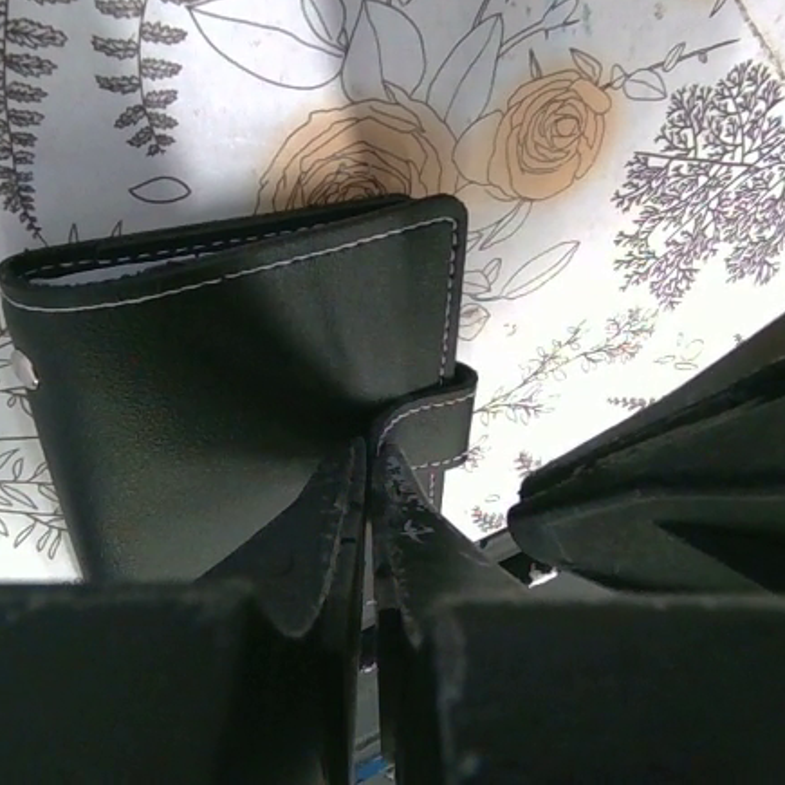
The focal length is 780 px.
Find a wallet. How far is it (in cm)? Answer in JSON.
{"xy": [231, 341], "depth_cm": 12.7}
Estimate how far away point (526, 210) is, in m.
0.158
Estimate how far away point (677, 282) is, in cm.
19.2
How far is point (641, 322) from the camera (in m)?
0.196
